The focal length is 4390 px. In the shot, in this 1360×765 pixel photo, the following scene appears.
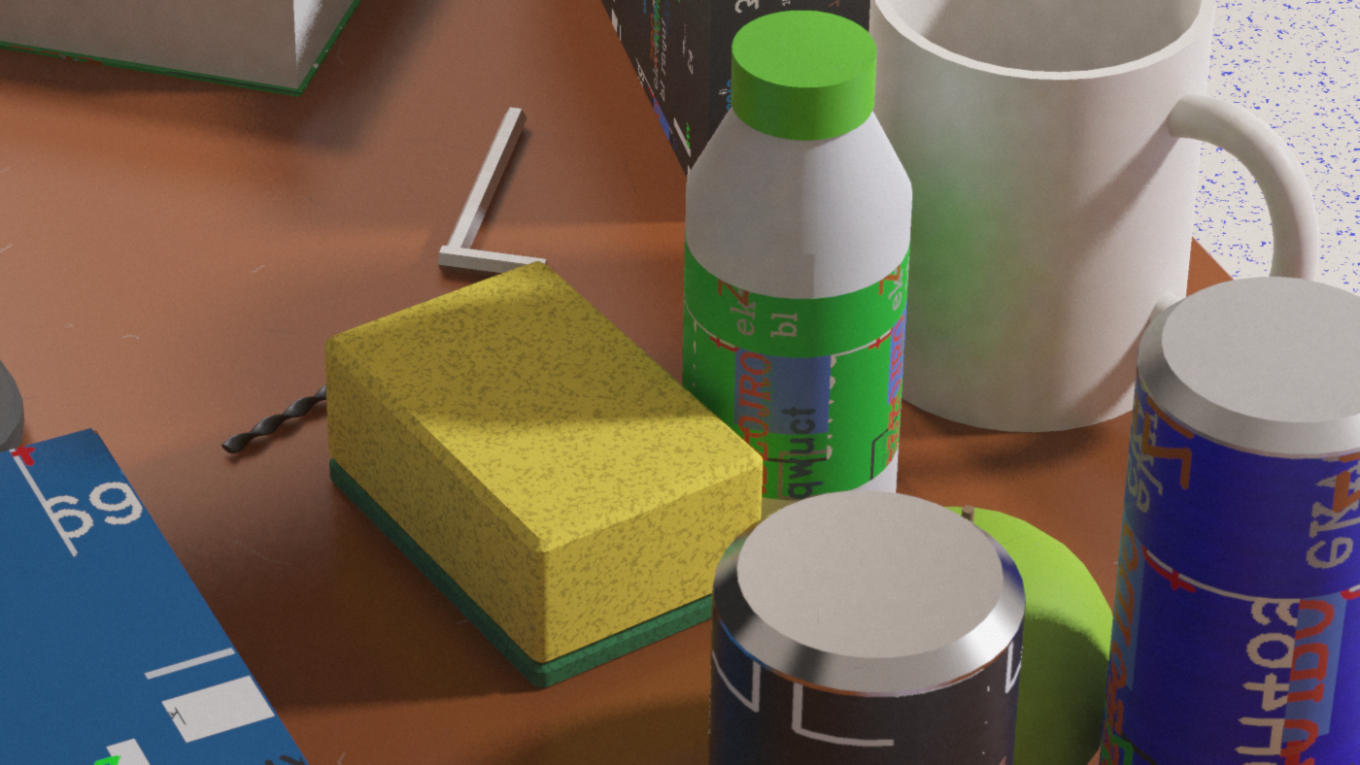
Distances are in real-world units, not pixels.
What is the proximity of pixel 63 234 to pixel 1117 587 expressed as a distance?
0.331 meters

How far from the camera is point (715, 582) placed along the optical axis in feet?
2.443

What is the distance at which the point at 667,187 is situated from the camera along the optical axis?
42.29 inches

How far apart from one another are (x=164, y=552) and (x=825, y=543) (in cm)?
20.7

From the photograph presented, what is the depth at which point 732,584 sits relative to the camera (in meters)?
0.740

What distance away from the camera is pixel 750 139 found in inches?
35.90

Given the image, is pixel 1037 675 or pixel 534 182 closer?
pixel 1037 675

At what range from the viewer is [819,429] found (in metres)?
0.940

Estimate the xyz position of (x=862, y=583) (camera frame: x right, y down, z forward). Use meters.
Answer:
(0.031, 0.034, 0.739)

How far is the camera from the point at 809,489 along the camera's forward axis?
37.37 inches

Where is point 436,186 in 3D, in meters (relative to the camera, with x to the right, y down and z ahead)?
(-0.059, -0.048, 1.073)

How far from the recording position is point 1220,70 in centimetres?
243.1

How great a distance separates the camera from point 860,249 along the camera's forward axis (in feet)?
3.004

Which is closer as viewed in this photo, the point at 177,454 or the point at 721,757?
the point at 721,757

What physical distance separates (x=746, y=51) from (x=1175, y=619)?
0.170 m

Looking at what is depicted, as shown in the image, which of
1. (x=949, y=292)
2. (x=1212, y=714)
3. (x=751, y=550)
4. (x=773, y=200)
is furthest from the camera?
(x=949, y=292)

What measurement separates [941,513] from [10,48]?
0.437 meters
